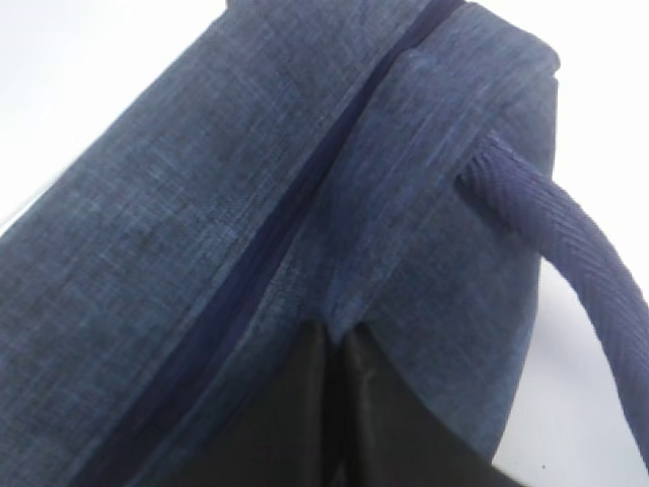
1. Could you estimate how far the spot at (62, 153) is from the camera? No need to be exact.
The spot at (62, 153) sits about 38 cm away.
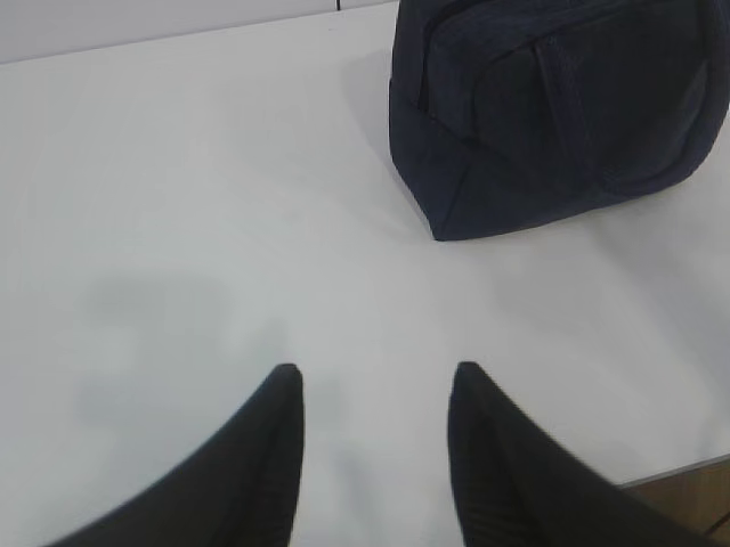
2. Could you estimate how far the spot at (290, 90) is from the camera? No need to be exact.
The spot at (290, 90) sits about 56 cm away.
